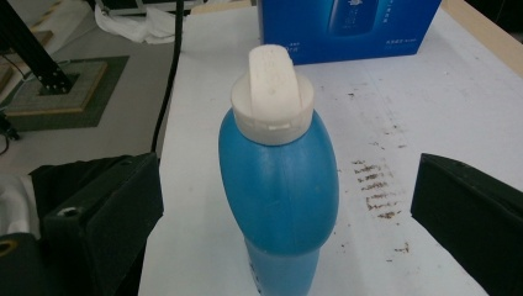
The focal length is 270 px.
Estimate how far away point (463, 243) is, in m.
0.073
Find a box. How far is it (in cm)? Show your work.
Position in the image: (327, 30)
Edge pixels: (260, 32), (424, 32)
Size in pixels = 424 - 260 = 164 px
True size: about 24.5 cm
Distance from the camera = focal length * true size / size in pixels = 270 * 24.5 / 164 = 40.3 cm
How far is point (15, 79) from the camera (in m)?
1.539
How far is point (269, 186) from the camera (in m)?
0.104
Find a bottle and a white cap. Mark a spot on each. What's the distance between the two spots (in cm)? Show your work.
Bottle: at (278, 169), depth: about 10.3 cm
White cap: at (273, 93), depth: about 9.5 cm
Gap across the image: about 2.8 cm
Depth gap = 10.3 - 9.5 = 0.8 cm
Distance = sqrt(gap across the image^2 + depth gap^2) = sqrt(2.8^2 + 0.8^2) = 2.9 cm
